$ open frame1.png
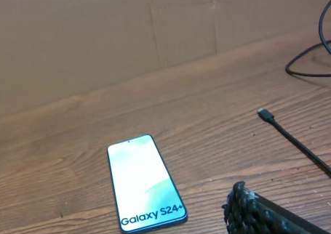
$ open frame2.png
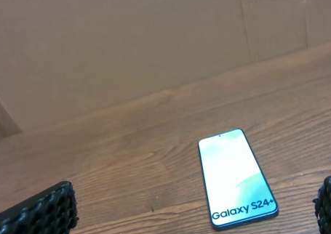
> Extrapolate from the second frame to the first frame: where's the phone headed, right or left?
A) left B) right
A
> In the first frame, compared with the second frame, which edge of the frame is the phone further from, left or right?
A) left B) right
B
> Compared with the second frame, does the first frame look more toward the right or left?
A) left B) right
B
